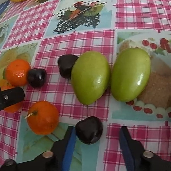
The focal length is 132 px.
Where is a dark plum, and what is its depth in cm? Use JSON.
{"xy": [89, 130], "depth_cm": 11.9}
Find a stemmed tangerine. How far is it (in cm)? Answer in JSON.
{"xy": [42, 118], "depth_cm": 12.4}
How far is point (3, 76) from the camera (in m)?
0.202
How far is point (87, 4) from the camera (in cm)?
19.9
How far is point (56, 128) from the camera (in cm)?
14.7
